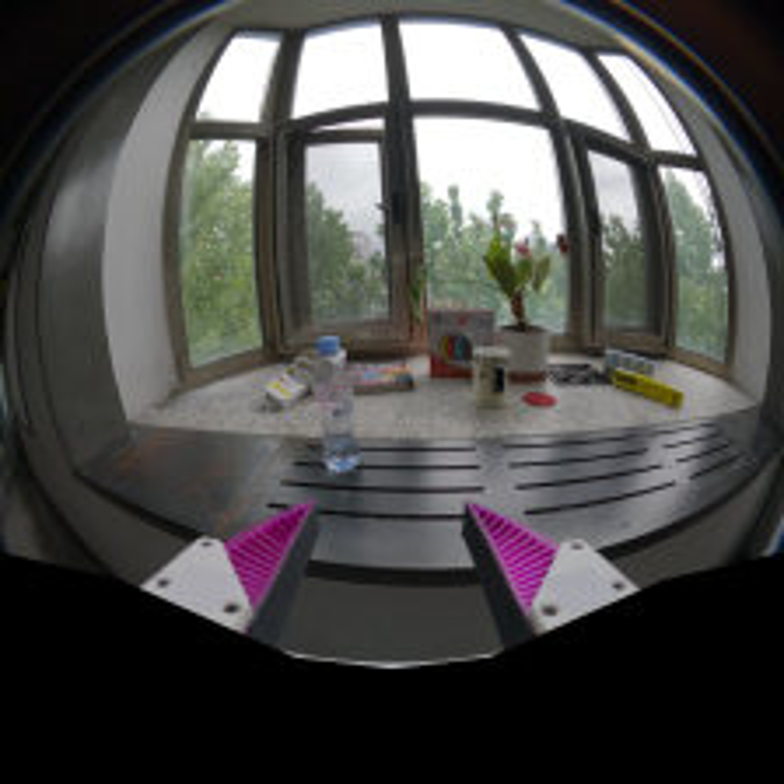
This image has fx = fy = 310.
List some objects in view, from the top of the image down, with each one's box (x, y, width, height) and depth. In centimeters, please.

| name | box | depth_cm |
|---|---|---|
| potted plant | [406, 214, 161, 168] | 88.9 |
| red and white box | [427, 308, 70, 70] | 90.4 |
| clear plastic water bottle | [315, 336, 45, 136] | 44.6 |
| white cup | [472, 346, 39, 64] | 66.1 |
| book | [350, 364, 63, 32] | 89.4 |
| yellow box | [612, 368, 70, 42] | 73.2 |

